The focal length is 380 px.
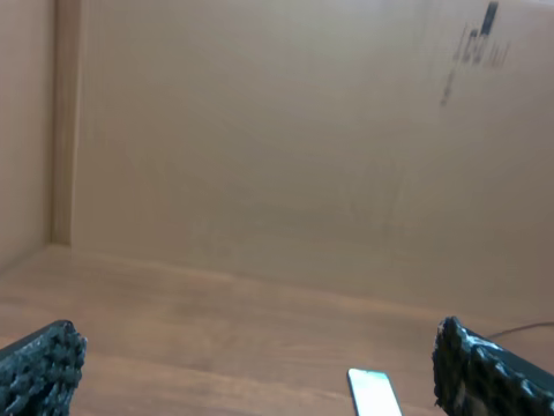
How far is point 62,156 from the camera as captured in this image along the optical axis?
3.079ft

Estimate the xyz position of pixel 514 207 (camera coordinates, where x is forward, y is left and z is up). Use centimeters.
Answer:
(95.2, -59.2, 0.1)

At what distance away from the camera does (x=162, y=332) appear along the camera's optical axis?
0.72 m

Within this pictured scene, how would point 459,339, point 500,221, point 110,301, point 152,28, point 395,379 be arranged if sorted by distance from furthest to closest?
point 500,221 > point 152,28 > point 110,301 > point 395,379 > point 459,339

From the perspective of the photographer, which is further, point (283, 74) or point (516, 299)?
point (516, 299)

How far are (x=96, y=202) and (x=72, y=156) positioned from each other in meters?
0.13

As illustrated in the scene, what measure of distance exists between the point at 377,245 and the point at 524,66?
1.731 feet

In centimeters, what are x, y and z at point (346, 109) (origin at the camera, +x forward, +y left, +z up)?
(89.3, -16.4, 23.3)

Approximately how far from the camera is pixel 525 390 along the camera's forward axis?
0.219 feet

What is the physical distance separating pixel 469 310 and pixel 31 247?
1161mm

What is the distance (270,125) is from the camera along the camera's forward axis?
35.59 inches

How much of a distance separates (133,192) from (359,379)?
681 millimetres

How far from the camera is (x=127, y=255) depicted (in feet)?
3.27

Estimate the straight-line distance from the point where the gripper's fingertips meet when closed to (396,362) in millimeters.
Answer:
767

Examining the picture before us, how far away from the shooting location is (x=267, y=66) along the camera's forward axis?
0.87 m

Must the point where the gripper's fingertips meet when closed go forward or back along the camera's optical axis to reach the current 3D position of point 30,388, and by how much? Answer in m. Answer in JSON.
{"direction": "back", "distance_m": 0.018}

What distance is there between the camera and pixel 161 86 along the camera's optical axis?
0.88 meters

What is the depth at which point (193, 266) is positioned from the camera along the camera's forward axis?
3.290 feet

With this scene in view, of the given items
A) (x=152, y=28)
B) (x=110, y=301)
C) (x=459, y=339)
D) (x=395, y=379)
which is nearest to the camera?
(x=459, y=339)

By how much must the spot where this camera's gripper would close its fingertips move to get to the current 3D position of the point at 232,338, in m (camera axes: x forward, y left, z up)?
(0.651, 0.085, -0.226)

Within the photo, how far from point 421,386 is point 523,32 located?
785mm

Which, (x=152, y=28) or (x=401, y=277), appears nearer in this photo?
(x=152, y=28)

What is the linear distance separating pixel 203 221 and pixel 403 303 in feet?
1.89

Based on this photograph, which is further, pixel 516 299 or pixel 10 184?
pixel 516 299

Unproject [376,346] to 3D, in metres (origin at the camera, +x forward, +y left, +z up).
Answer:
(0.806, -0.212, -0.295)

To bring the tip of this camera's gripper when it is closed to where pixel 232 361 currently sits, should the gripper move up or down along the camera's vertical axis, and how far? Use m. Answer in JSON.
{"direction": "down", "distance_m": 0.246}

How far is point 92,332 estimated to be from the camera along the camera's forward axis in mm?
686
